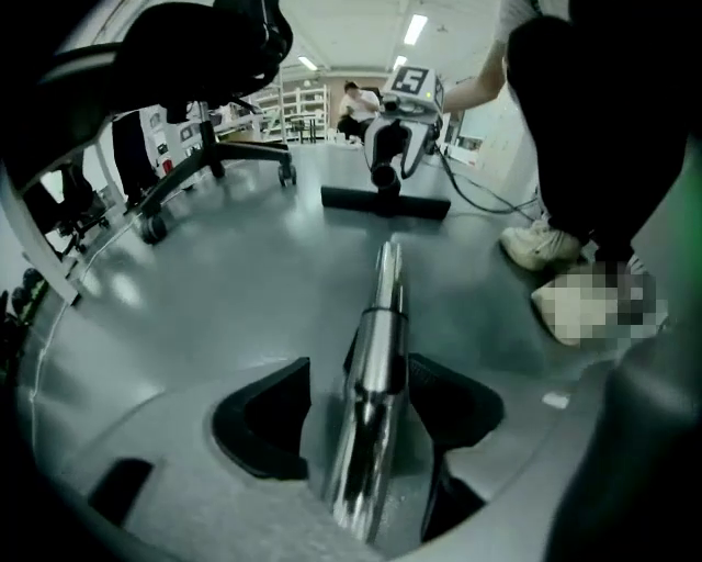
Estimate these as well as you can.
Please determine whether the spot at pixel (374, 145) is closer to the camera than the spot at pixel (302, 136).

yes

How far is the spot at pixel (302, 136) to the spot at pixel (374, 145)?

643 centimetres

